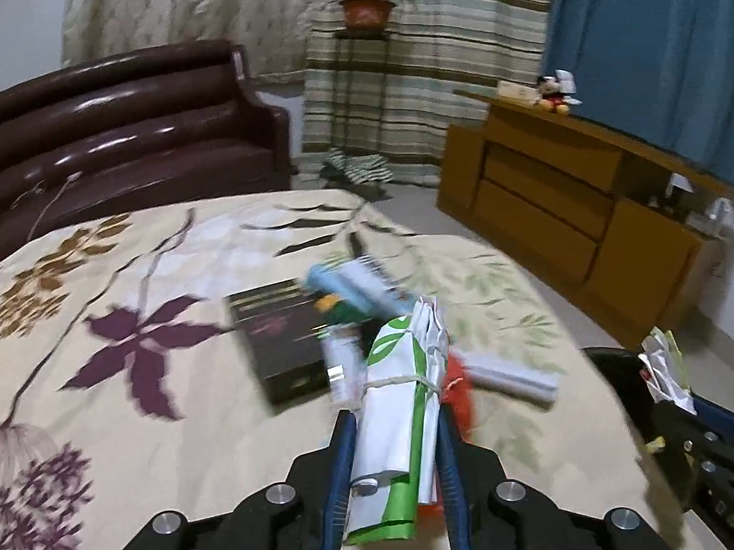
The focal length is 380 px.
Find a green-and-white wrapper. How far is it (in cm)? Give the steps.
Pixel: (400, 409)
Endpoints: (360, 417), (437, 424)
Apparent size = sqrt((437 - 360)^2 + (424 - 417)^2) = 77 px
Physical size: about 2.3 cm
Depth = focal length * physical size / apparent size = 380 * 2.3 / 77 = 11.4 cm
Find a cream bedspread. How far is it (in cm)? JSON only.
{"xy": [79, 392], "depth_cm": 18.4}
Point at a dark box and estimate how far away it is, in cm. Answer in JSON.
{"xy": [279, 320], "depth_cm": 23.2}
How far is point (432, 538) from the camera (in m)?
0.16
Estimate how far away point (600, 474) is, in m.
0.18
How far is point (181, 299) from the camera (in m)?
0.27
